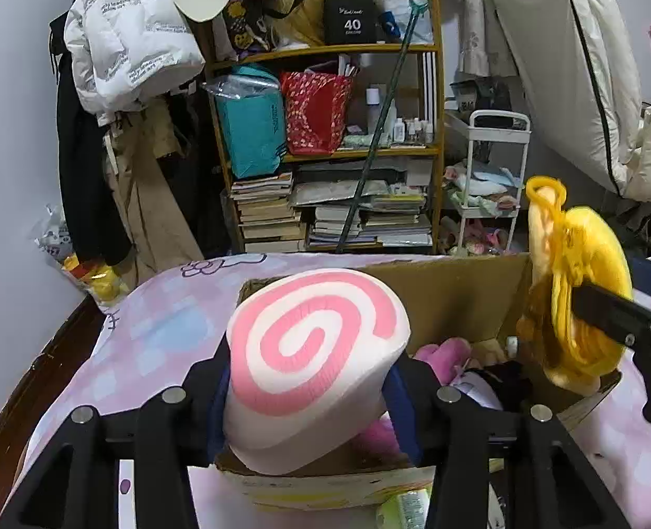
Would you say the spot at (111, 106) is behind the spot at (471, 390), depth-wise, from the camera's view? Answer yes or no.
yes
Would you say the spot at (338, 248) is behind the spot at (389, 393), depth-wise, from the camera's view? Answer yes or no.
yes
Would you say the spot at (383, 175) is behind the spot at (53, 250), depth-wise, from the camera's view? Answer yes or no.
yes
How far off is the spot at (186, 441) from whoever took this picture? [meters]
The camera is 0.063 m from the spot at (186, 441).
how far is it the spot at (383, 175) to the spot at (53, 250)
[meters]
Approximately 1.102 m.
